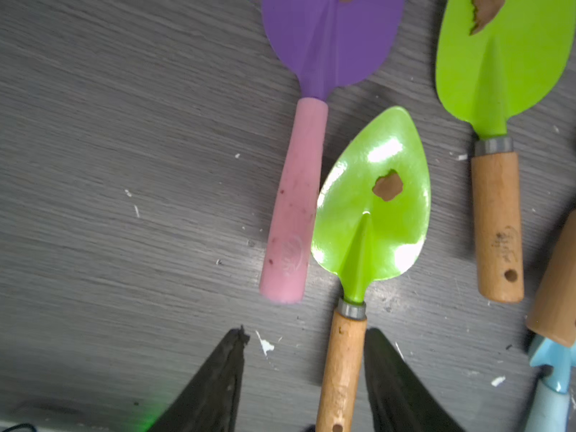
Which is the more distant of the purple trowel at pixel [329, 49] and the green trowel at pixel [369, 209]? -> the green trowel
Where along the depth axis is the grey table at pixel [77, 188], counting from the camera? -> 6 inches or so.
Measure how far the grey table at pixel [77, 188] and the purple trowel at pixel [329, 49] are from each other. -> It's about 6 inches.
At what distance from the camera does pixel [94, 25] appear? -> Maybe 5 inches.
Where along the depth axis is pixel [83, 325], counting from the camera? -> That's 7 inches.
